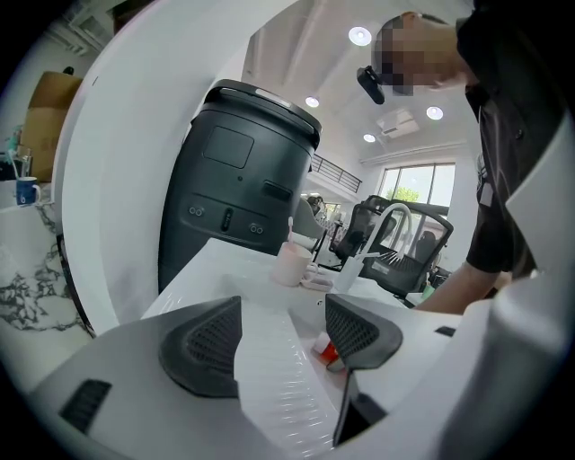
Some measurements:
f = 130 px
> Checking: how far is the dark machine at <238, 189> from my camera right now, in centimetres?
44.5 centimeters
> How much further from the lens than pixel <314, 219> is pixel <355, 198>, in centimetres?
523.2 centimeters
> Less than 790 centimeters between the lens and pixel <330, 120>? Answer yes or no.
yes
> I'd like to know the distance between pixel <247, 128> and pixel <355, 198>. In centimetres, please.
701.3 centimeters
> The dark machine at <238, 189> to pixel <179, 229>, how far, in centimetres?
25.7 centimeters
